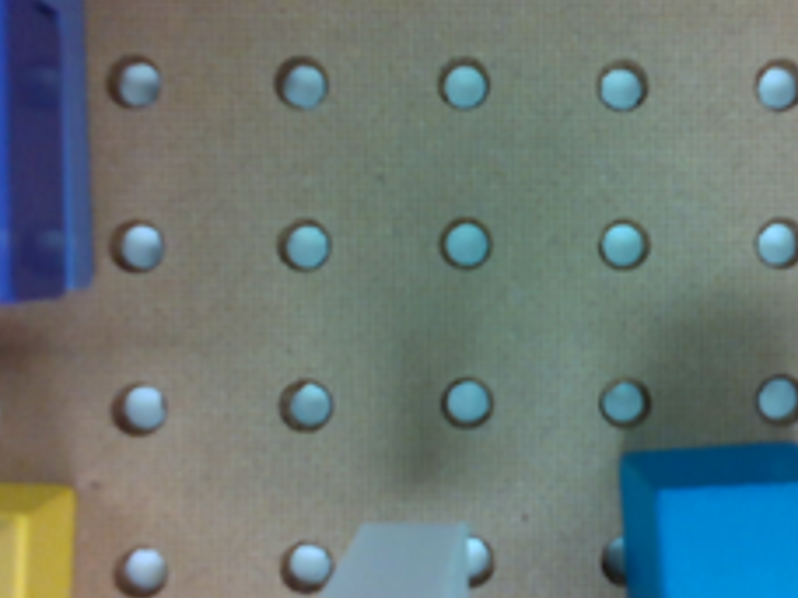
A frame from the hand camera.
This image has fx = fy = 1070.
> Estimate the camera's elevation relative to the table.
Approx. 17.0 centimetres.
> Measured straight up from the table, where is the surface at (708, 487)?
Approx. 2.8 centimetres.
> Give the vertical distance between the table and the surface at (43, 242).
Approx. 1.9 centimetres.
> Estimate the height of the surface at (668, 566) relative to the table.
Approx. 2.9 centimetres.
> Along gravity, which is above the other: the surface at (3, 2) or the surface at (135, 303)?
The surface at (3, 2).
